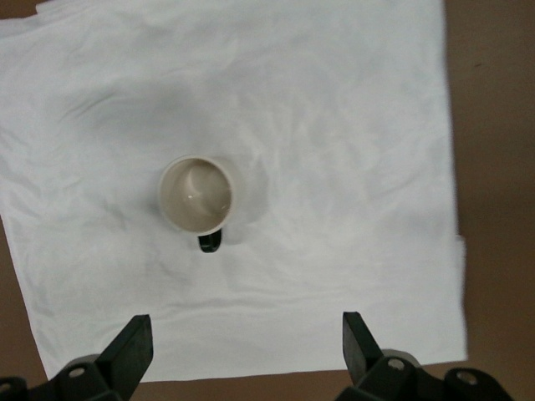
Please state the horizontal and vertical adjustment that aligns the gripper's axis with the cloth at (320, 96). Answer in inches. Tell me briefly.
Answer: Shift 3.1 in right and 6.5 in up.
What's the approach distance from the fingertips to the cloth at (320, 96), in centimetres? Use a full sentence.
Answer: Only counting the approach direction, the cloth at (320, 96) is forward of the fingertip plane by 27.5 cm.
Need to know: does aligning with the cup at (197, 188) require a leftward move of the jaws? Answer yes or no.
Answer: yes
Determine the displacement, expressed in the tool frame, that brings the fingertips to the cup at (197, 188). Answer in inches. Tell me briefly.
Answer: Move 3.4 in left, 1.8 in up and 11.7 in forward.
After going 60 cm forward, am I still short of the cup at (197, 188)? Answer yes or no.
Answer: no
